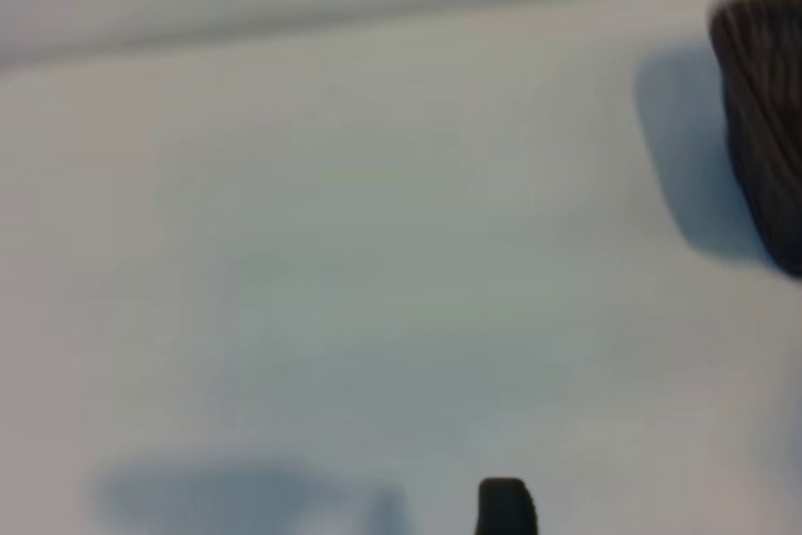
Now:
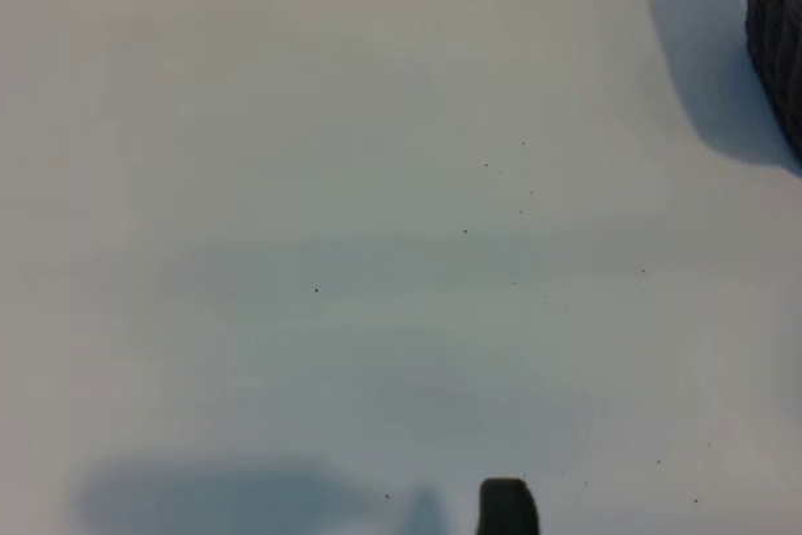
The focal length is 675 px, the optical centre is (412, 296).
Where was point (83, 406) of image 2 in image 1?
[186, 513]
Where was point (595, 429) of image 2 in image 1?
[602, 525]
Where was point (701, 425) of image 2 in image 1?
[691, 520]
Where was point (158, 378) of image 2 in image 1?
[244, 488]
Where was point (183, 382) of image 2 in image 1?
[264, 491]
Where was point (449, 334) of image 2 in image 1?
[478, 443]
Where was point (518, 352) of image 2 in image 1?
[536, 458]
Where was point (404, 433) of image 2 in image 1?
[444, 532]
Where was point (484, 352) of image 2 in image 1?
[508, 459]
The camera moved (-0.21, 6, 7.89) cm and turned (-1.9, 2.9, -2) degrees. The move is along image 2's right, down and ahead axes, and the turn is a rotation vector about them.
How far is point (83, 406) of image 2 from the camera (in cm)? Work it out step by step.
Same point in image 1: (186, 513)
Lens distortion: small
With the camera's turn undone = (186, 513) rotated by (1.9, -2.9, 2) degrees = (143, 484)
Shift in y = 484 − 406 = 78 px
Pixels from centre = 484 − 296 = 188 px
Depth = (focal length × move down − pixels from centre × move ahead) ÷ shift = (675 × 6 − 188 × 7.89) ÷ 78 = (4050 − 1483.32) ÷ 78 = 2566.68 ÷ 78 = 32.9 cm
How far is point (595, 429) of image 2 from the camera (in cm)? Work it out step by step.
Same point in image 1: (602, 525)
Lens distortion: small
With the camera's turn undone = (602, 525) rotated by (1.9, -2.9, 2) degrees = (556, 503)
Shift in y = 503 − 429 = 74 px
Pixels from centre = 503 − 296 = 207 px
Depth = (focal length × move down − pixels from centre × move ahead) ÷ shift = (675 × 6 − 207 × 7.89) ÷ 74 = (4050 − 1633.23) ÷ 74 = 2416.77 ÷ 74 = 32.7 cm
